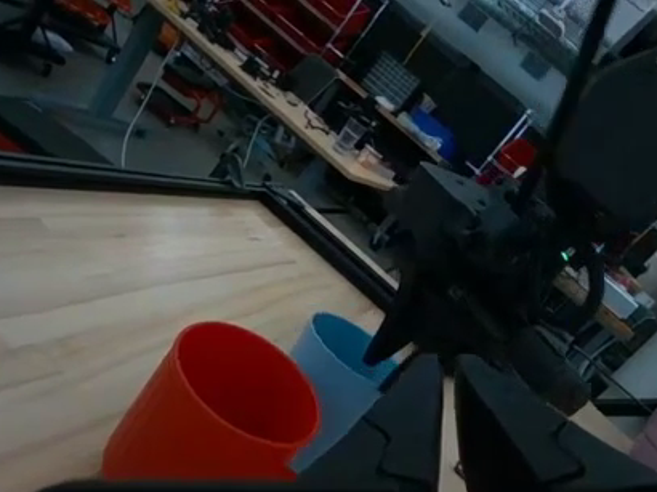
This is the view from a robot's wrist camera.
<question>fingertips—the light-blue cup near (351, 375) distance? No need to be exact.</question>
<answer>About 22 centimeters.</answer>
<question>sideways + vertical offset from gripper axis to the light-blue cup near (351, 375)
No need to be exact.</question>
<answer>4 centimeters left / 10 centimeters down.</answer>
